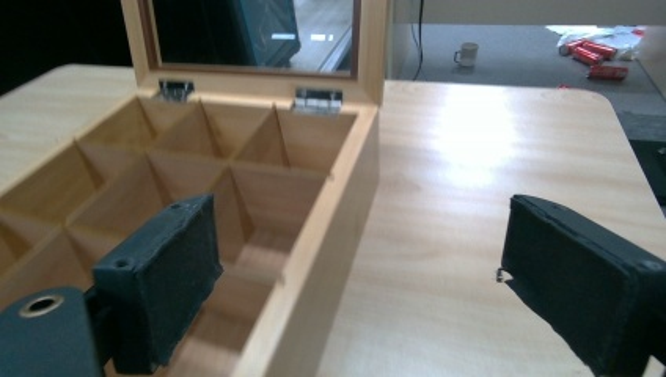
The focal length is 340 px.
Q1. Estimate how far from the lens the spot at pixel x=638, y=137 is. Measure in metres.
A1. 1.287

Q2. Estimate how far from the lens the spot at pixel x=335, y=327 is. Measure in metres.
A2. 0.210

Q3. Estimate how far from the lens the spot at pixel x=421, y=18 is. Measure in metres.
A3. 1.445

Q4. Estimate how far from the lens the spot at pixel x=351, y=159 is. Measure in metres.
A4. 0.209

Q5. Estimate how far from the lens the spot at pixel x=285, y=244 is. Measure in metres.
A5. 0.255

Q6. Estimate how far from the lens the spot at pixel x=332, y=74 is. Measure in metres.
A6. 0.255

